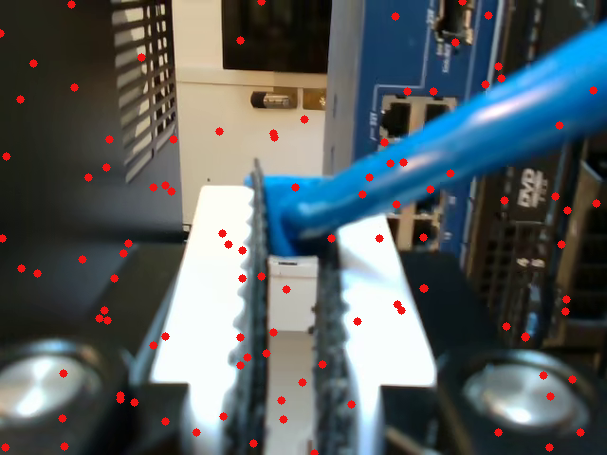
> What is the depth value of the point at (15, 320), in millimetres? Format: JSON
{"estimate_mm": 293}
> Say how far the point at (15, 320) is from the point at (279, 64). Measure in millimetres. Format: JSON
{"estimate_mm": 2345}
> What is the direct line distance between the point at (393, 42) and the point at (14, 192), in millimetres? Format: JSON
{"estimate_mm": 199}
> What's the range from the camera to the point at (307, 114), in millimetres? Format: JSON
{"estimate_mm": 2687}
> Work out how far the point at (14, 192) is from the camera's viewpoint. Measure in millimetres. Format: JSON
{"estimate_mm": 284}
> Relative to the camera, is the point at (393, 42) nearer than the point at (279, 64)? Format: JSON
{"estimate": true}
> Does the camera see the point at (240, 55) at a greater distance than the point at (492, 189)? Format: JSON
{"estimate": true}
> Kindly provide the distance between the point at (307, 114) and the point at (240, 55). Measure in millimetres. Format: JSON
{"estimate_mm": 402}
